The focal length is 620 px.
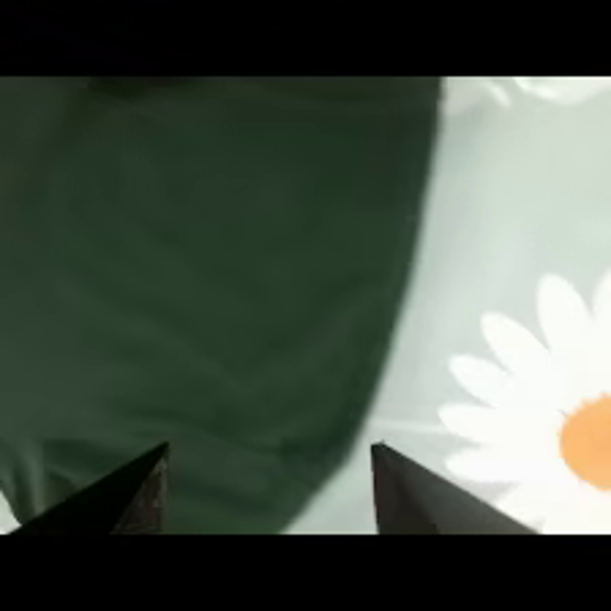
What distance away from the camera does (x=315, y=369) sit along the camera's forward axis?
0.265 metres

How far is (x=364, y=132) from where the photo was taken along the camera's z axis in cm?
21.4

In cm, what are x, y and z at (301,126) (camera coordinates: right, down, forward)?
(1.3, -7.6, 22.2)

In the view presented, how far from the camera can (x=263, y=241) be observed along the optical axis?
9.80 inches

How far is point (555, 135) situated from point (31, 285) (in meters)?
0.241

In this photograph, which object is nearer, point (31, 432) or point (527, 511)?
point (527, 511)

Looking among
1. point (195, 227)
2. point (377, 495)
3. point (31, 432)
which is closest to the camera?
point (377, 495)

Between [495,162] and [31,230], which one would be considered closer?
[495,162]

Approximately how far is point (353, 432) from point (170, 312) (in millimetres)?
98

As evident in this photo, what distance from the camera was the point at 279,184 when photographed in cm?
23.5

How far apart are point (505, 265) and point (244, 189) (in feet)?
0.330

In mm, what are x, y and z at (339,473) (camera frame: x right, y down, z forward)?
(34, 61, 284)

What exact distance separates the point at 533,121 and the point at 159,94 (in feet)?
0.438

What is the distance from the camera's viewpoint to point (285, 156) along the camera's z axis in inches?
9.04

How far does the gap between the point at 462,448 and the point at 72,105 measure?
0.211 metres

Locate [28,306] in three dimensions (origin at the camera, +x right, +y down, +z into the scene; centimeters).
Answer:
(-12.1, -1.7, 32.0)

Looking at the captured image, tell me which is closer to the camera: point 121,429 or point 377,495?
point 377,495

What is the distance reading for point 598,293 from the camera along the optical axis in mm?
208

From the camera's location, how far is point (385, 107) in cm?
20.8

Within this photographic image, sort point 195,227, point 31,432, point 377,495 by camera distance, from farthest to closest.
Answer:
point 31,432, point 195,227, point 377,495

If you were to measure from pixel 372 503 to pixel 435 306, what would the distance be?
10.2 centimetres

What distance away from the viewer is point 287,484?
0.987 ft

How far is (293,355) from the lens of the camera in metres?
0.267
